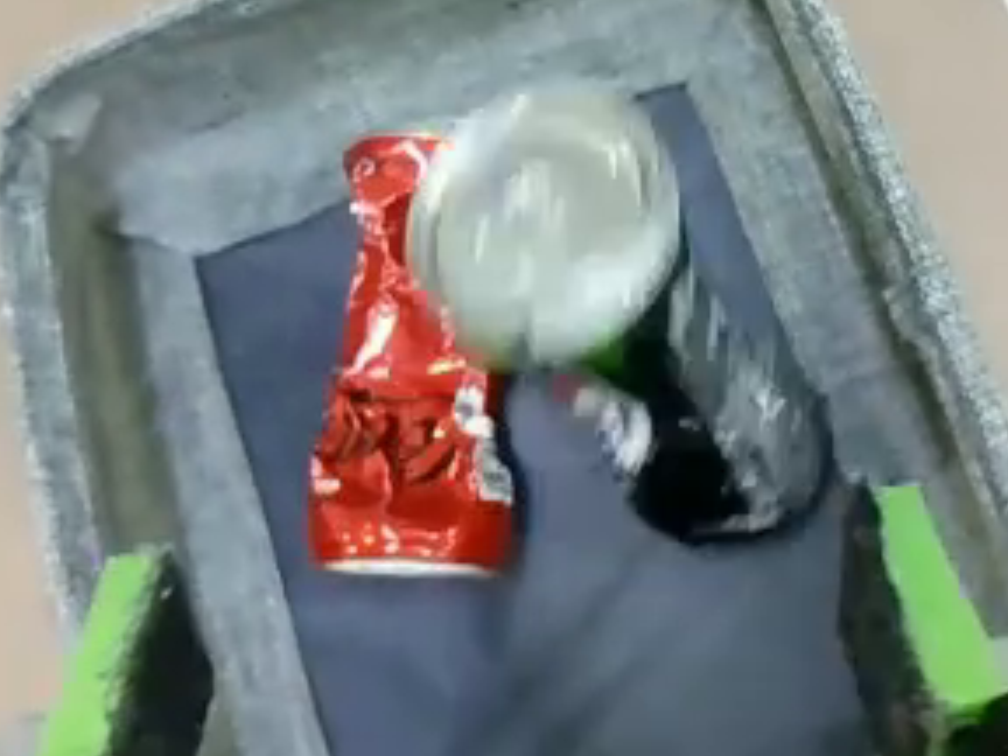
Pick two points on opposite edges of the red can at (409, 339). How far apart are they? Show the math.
Real span ≈ 11.5 cm
Edges: (409, 134), (409, 572)
Span in pixels = 572 - 134 = 438 px
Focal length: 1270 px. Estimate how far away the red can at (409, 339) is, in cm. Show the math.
Depth = focal length × real span / span in pixels = 1270 × 11.5 / 438 = 33.3 cm
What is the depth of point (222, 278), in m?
0.386
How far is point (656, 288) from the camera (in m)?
0.221
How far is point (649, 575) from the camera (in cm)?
33.7
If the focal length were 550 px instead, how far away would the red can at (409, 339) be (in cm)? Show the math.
Depth = focal length × real span / span in pixels = 550 × 11.5 / 438 = 14.4 cm
